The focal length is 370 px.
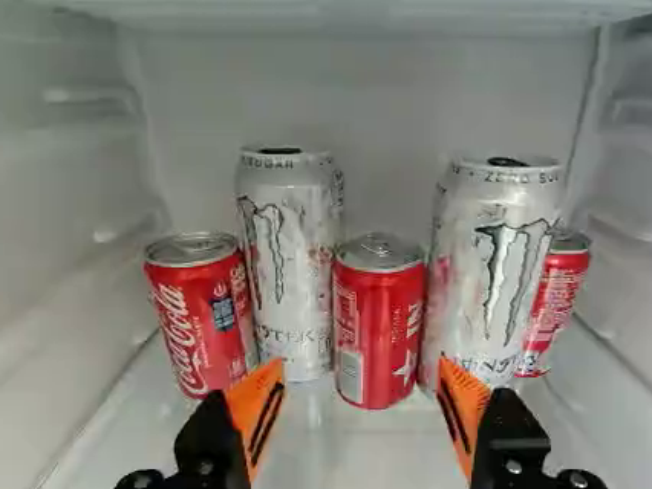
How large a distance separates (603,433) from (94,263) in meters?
0.405

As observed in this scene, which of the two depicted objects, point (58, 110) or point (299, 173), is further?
point (58, 110)

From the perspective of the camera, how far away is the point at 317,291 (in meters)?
0.233

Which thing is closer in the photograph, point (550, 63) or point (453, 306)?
point (453, 306)

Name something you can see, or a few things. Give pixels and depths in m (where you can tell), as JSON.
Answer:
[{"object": "small red can", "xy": [378, 327], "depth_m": 0.203}, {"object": "partly hidden red can", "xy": [557, 292], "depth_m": 0.217}, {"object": "shelf", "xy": [352, 462]}]

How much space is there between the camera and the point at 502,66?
30.0 centimetres

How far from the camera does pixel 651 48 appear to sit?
256 millimetres

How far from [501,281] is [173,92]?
0.937 feet

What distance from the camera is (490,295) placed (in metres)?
0.187

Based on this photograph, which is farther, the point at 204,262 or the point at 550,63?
the point at 550,63

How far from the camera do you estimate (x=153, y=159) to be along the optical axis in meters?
0.334

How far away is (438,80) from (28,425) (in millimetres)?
352

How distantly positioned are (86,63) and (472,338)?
29.5cm

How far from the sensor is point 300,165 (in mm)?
208

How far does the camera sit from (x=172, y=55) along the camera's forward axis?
1.034 ft

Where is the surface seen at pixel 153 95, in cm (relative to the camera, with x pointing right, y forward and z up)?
(-13.4, 32.3, 11.4)

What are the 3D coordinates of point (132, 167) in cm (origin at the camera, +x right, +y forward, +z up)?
(-14.7, 30.6, 5.6)

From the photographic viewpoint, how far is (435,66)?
0.305 metres
